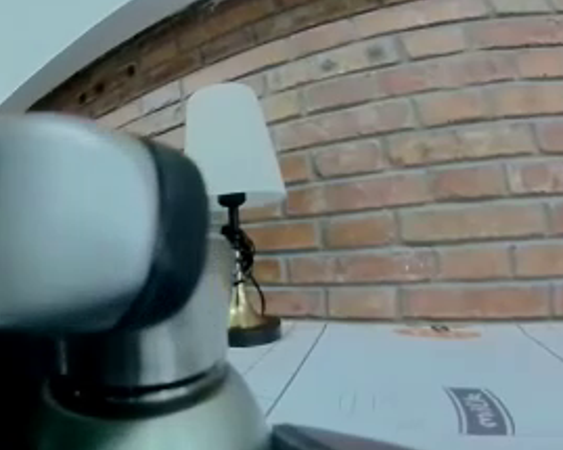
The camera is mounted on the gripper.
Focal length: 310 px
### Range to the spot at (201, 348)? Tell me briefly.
Approximately 61 millimeters.

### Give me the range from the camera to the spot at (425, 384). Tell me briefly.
Somewhere near 300 millimeters.

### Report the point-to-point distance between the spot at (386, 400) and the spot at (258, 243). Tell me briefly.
That's roughly 389 millimeters.

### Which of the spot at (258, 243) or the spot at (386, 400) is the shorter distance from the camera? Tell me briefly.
The closer one is the spot at (386, 400).

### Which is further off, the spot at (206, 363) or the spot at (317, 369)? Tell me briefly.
That's the spot at (317, 369).

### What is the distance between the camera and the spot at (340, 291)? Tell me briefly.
567 millimeters or so.

